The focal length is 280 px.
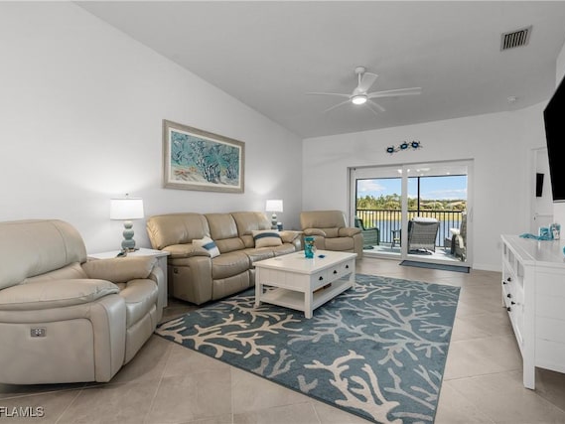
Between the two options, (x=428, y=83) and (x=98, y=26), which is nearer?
(x=98, y=26)

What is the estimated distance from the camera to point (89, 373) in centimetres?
164

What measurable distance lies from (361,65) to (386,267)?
10.7ft

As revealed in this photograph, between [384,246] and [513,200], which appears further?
[384,246]

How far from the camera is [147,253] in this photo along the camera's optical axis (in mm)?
2915

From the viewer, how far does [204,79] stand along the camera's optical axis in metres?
4.04

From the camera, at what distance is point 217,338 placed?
2.32 metres

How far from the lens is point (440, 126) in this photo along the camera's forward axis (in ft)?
16.9

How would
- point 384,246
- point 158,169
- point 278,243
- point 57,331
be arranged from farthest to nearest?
point 384,246
point 278,243
point 158,169
point 57,331

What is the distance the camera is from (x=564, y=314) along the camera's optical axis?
4.94ft

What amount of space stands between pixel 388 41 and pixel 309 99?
5.73ft

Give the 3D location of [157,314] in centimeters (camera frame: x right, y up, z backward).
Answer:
(-104, -85, -237)

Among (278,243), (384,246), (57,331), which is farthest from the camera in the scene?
(384,246)

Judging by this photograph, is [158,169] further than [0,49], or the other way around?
[158,169]

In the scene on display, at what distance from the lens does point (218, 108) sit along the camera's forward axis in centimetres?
437

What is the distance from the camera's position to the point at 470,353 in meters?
2.02

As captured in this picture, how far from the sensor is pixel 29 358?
160cm

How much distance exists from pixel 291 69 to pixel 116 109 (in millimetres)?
2057

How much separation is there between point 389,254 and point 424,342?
3.76 meters

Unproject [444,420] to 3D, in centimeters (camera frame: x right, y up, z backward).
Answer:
(83, -106, -139)

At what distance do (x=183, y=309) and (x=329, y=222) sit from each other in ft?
11.8

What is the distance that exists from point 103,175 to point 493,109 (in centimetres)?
574

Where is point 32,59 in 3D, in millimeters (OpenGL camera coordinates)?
(-2106, 1291, -2447)
